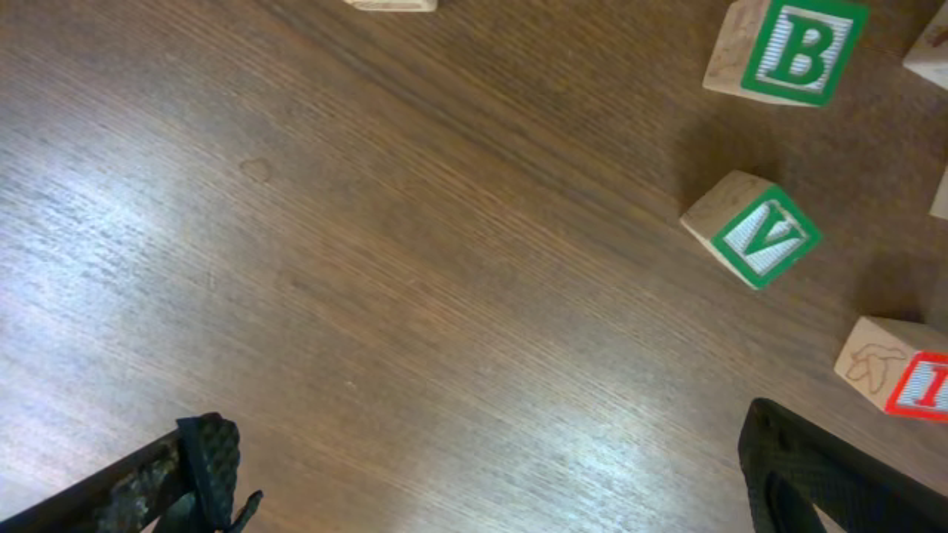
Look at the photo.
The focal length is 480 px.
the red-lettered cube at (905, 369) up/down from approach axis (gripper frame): down by 5 cm
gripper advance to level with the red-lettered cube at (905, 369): 8 cm
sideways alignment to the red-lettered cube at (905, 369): right by 17 cm
